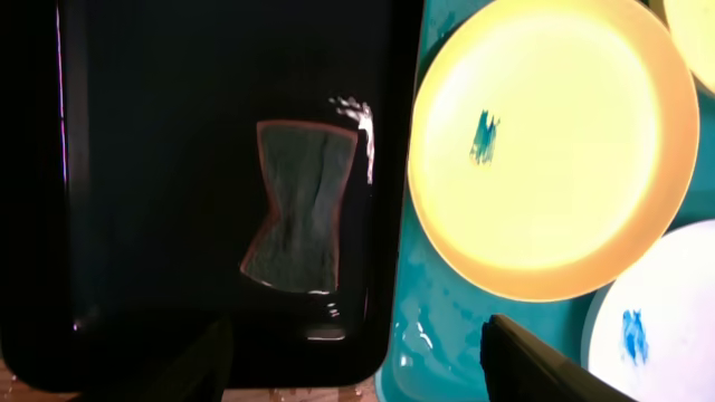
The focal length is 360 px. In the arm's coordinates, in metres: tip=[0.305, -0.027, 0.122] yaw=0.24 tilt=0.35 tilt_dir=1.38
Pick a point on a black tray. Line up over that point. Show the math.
Black tray: pixel (146, 135)
Going straight down, the gripper lands at: (328, 236)
Offset right in the image ≈ -0.098 m
Offset up in the image ≈ 0.054 m
Image right, in the arm's axes = (cos(yaw), sin(yaw)) = (cos(0.24), sin(0.24)) = (0.971, 0.238)
Image up, in the arm's axes = (-sin(yaw), cos(yaw)) = (-0.238, 0.971)
Move = offset right × image right + offset up × image up = -0.098 × (0.971, 0.238) + 0.054 × (-0.238, 0.971) = (-0.108, 0.029) m
Goal = tip + move = (0.305, -0.027) + (-0.108, 0.029) = (0.197, 0.002) m
Length of the move = √((-0.108)² + 0.029²) = 0.112 m
Lined up to begin with (within 0.02 m)? 0.112 ≥ 0.02, so no
